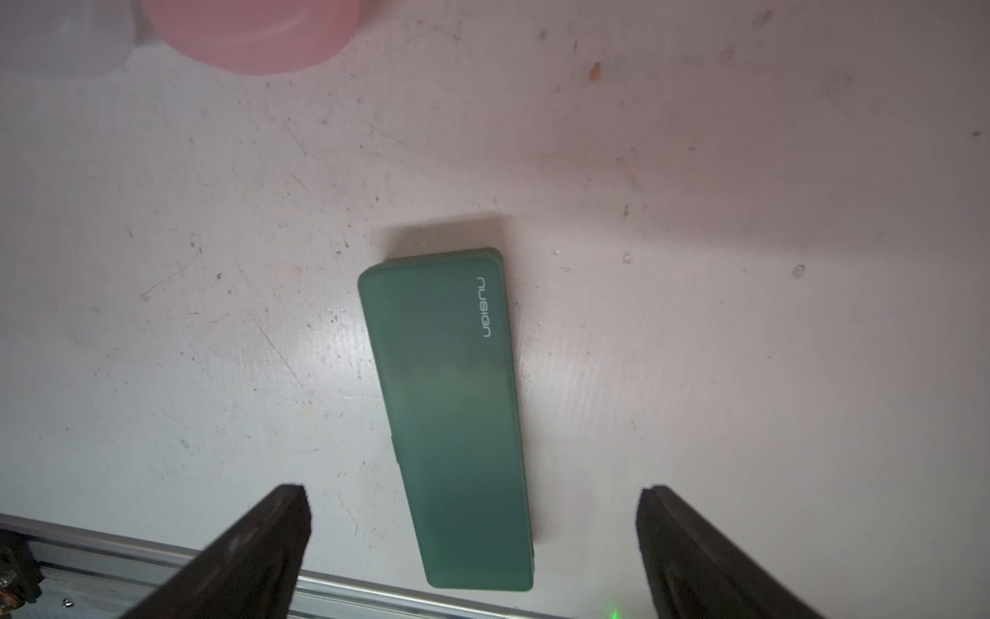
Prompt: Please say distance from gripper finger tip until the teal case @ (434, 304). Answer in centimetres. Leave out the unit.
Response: 8.6

